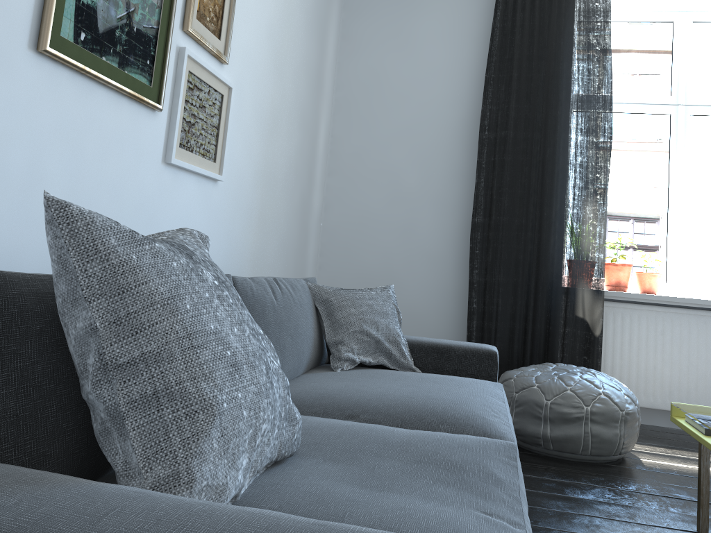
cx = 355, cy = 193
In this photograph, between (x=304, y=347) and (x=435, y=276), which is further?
(x=435, y=276)

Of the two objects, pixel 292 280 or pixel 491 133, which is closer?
pixel 292 280

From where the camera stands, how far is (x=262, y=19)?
2.84 m

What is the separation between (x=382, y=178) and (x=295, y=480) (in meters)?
3.04

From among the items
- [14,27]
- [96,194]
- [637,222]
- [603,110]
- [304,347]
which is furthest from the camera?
[637,222]

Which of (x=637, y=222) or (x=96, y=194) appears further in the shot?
(x=637, y=222)

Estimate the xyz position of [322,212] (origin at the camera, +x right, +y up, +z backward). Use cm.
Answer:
(-22, -13, -409)

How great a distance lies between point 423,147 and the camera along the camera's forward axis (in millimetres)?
4019

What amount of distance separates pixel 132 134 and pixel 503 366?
2627mm

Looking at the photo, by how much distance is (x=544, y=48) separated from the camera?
12.5 feet

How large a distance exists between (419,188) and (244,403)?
3116 mm

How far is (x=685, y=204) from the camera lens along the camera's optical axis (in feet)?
13.4

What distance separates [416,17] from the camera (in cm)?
415

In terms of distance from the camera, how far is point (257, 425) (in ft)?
3.22

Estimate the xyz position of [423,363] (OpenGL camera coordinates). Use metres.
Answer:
(0.29, -0.72, -2.59)

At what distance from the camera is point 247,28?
267 cm

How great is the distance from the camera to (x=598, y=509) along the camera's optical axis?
2.17 metres

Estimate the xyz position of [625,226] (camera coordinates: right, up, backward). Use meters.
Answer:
(1.84, -0.22, -4.16)

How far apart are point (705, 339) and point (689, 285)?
0.56m

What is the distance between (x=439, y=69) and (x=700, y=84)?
1.81 meters

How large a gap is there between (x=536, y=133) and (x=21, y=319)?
10.8 ft

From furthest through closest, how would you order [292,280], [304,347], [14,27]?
1. [292,280]
2. [304,347]
3. [14,27]

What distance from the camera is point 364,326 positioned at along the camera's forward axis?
2439 mm
